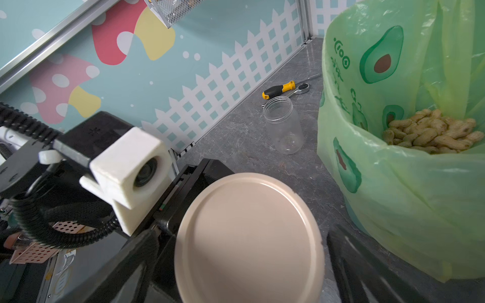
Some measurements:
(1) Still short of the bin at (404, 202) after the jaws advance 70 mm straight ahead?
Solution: No.
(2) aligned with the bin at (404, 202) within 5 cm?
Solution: No.
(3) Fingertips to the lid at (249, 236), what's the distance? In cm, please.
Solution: 0.7
